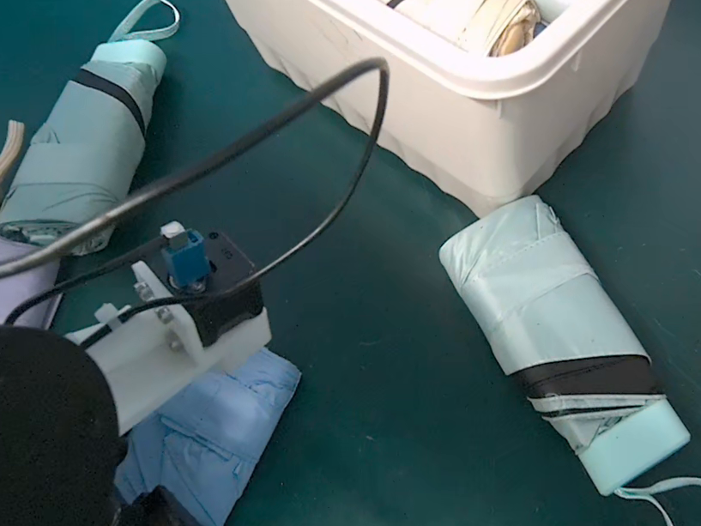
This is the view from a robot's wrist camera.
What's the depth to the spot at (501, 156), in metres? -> About 0.299 m from the camera.
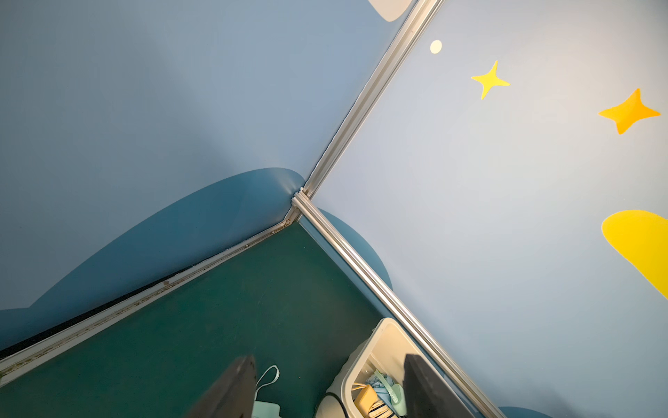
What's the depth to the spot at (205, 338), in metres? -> About 0.400 m from the camera.
